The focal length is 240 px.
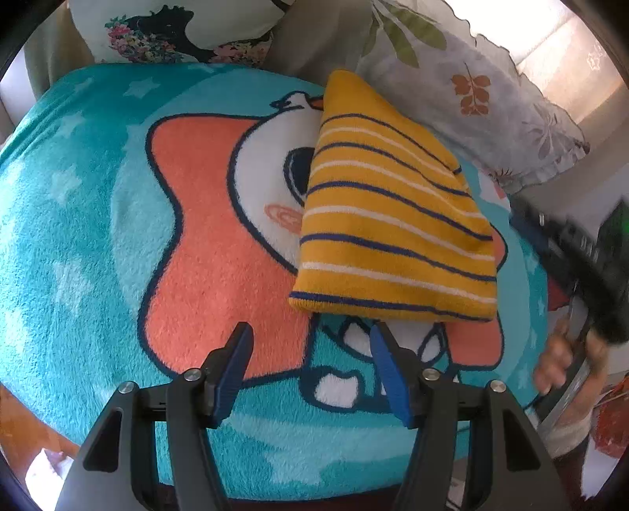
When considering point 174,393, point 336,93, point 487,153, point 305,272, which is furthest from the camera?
point 487,153

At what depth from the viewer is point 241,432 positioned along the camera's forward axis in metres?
0.148

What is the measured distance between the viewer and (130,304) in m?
0.149

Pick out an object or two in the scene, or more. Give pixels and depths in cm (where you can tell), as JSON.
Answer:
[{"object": "teal cartoon blanket", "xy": [98, 235]}, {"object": "leaf-print pillow", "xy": [471, 86], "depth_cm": 21.2}, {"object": "small yellow knit garment", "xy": [388, 212], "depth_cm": 16.8}]

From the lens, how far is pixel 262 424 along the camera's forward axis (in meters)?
0.155

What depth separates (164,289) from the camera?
0.162 metres

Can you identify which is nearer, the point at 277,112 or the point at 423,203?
the point at 423,203

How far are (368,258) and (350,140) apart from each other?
10.2 cm

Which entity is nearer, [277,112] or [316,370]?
[316,370]

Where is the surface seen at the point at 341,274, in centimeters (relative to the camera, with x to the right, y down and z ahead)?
(1.9, 0.7, 16.0)

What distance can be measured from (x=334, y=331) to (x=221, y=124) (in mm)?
242

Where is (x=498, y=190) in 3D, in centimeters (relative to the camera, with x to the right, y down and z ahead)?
(38.0, -15.2, 37.2)

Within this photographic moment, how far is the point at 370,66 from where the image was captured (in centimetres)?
25.3

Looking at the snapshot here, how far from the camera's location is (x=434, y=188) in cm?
19.7

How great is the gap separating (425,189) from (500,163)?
32.2 cm

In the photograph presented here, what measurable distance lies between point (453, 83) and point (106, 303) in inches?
18.23

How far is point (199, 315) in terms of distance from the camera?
0.544ft

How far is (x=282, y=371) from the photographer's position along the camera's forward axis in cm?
17.4
